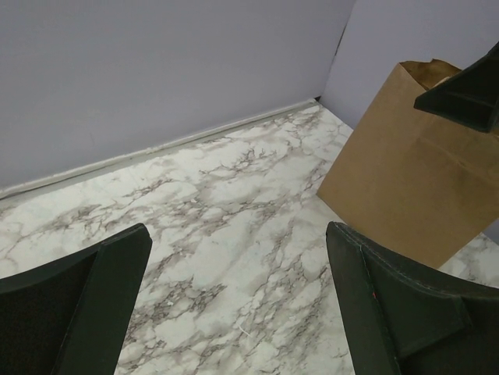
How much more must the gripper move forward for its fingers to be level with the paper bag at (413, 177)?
226 millimetres in the pointing direction.
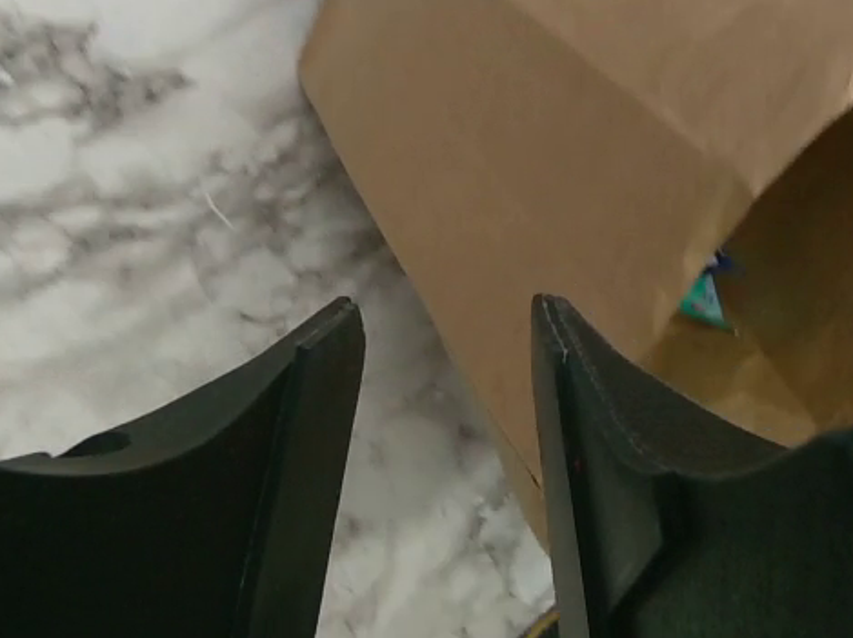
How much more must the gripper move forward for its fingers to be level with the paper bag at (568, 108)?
101 millimetres in the pointing direction.
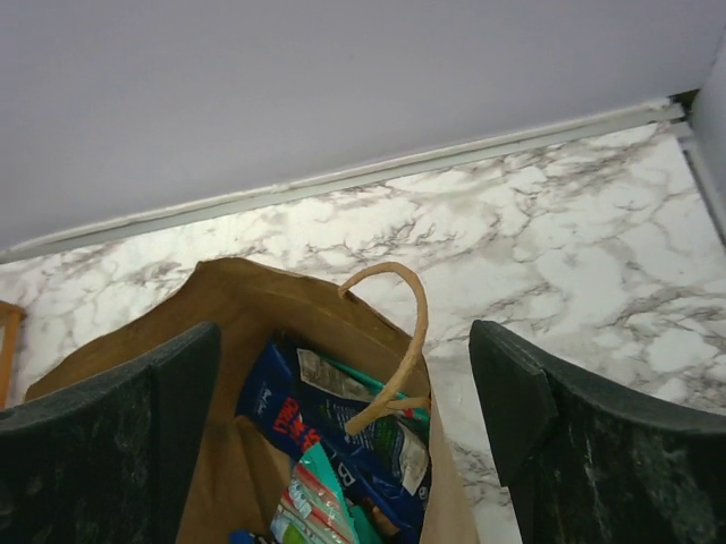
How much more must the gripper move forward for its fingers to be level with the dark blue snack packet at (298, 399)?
70 millimetres in the pointing direction.
